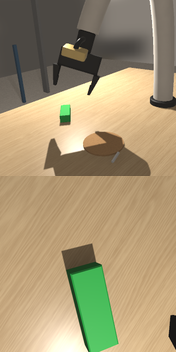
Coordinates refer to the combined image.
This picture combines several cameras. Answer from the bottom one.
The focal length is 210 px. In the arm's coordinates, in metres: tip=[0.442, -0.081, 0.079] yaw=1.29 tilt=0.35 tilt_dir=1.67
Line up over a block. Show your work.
Block: at (93, 306)
Spot straight below the gripper: (57, 285)
Gap right in the image ≈ 0.032 m
Gap up in the image ≈ -0.019 m
Image right, in the arm's axes = (cos(yaw), sin(yaw)) = (cos(1.29), sin(1.29)) = (0.277, 0.961)
Image up, in the arm's axes = (-sin(yaw), cos(yaw)) = (-0.961, 0.277)
Move = gap right × image right + gap up × image up = 0.032 × (0.277, 0.961) + (-0.019) × (-0.961, 0.277) = (0.027, 0.025) m
Target = tip + move = (0.442, -0.081) + (0.027, 0.025) = (0.469, -0.056) m
Distance to move = √(0.027² + 0.025²) = 0.037 m
Lined up to begin with (within 0.02 m)? 0.037 ≥ 0.02, so no
